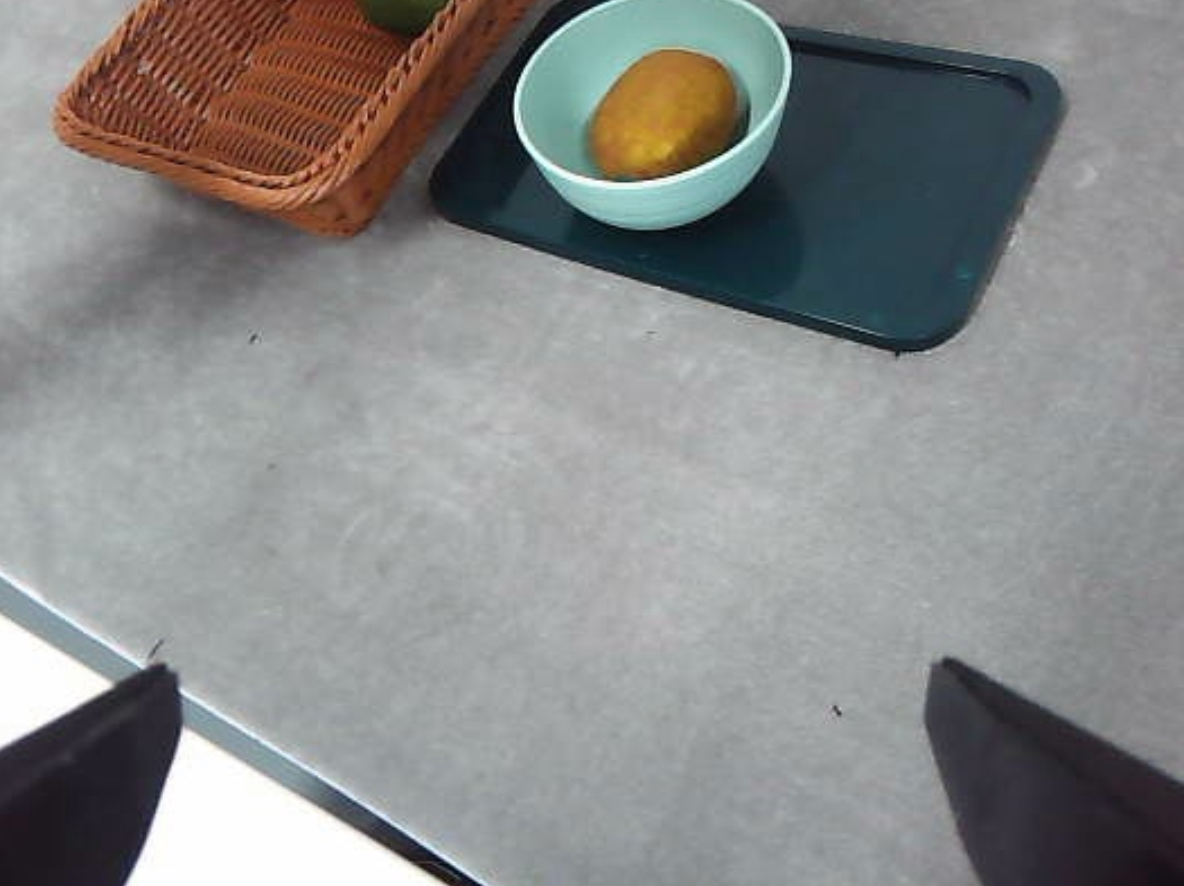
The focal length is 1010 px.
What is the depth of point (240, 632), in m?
0.418
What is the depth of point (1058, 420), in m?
0.383
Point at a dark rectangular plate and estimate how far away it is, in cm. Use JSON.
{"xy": [862, 237], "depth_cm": 44.1}
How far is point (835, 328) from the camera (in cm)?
42.2
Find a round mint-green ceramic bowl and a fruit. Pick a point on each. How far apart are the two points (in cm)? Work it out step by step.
Round mint-green ceramic bowl: at (576, 64), depth ≈ 47.3 cm
Fruit: at (666, 116), depth ≈ 44.1 cm
Difference across the image ≈ 5.1 cm
Depth difference = 47.3 − 44.1 = 3.2 cm
Straight-line distance = √(difference across the image² + depth difference²) = √(5.1² + 3.2²) = 6.0 cm
